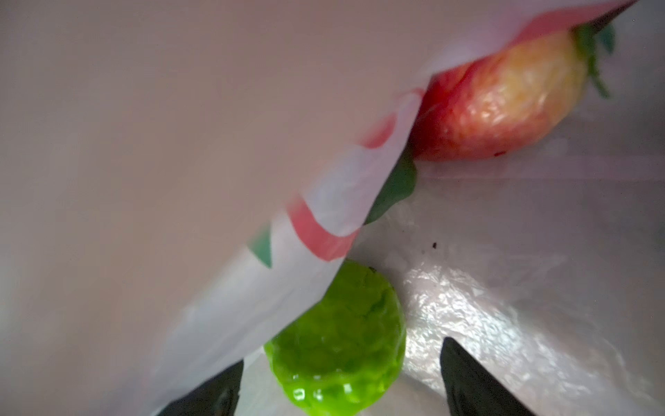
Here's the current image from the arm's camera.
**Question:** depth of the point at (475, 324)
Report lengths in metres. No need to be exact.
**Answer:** Around 0.13 metres.

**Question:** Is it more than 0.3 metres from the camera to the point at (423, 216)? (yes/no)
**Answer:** no

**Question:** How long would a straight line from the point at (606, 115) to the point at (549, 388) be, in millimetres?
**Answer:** About 122 millimetres apart.

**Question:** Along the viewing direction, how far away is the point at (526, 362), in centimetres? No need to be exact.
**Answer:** Depth: 12 centimetres.

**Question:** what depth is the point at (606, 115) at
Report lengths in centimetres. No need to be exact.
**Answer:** The depth is 10 centimetres.

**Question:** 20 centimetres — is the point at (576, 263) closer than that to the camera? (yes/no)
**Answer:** yes

